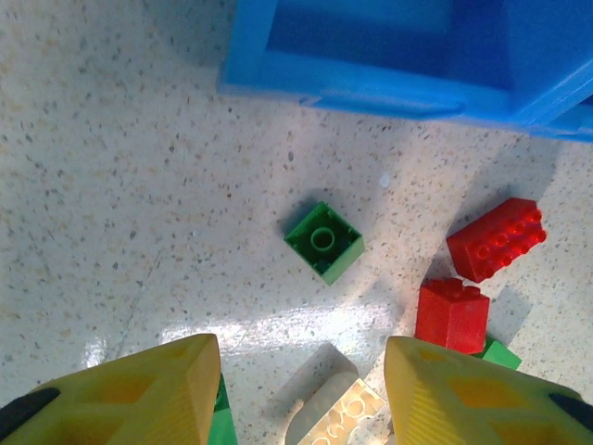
Q: Name the horizontal side of the cream brick at [338, 412], as seen in the picture, where the gripper is.
A: left
Q: Considering only down and up in the image, which one backs the gripper off from the cream brick at [338, 412]?
A: up
Q: Right or left — which way should the gripper go to back away from the green brick at [323, 241]?
A: left
Q: In the photo, compared with the cream brick at [338, 412], is the green brick at [323, 241] down or up?
A: up
